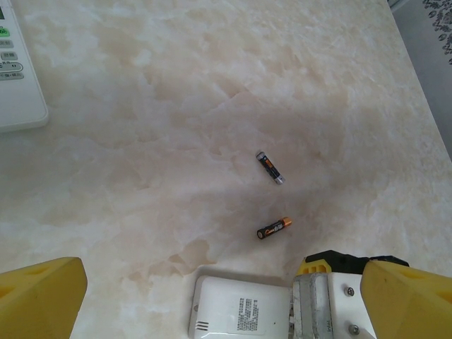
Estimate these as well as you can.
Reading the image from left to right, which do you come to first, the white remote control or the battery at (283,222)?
the white remote control
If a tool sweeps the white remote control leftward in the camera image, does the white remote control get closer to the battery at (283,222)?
no
